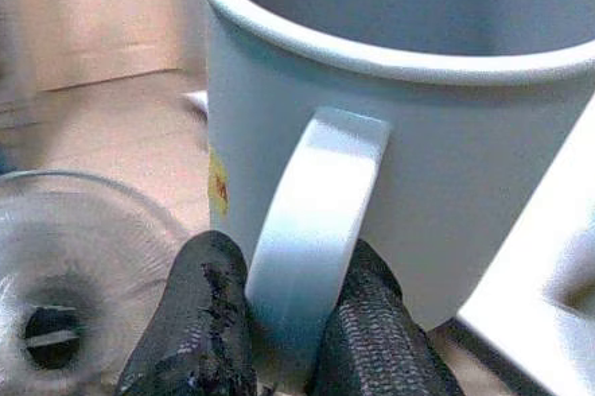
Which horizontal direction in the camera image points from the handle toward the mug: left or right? Right
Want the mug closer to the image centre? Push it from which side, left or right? Right
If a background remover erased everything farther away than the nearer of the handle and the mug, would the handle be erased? No
